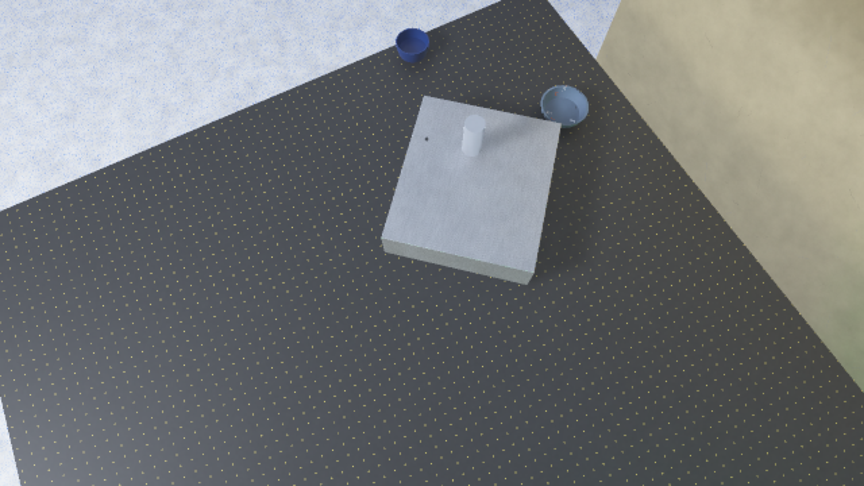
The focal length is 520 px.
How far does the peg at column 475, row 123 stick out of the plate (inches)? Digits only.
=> 2
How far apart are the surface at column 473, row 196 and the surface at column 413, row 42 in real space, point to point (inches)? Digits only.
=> 12
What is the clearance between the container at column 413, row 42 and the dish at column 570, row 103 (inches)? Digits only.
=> 7
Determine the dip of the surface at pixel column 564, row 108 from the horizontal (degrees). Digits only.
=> 0
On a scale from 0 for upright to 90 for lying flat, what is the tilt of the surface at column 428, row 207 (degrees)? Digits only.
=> 90
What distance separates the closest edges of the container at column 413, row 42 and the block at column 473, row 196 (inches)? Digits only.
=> 4
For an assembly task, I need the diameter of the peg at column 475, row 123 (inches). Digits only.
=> 1
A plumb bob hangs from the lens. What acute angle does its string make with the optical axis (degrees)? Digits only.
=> 21
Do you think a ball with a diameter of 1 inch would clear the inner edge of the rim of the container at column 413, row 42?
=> yes
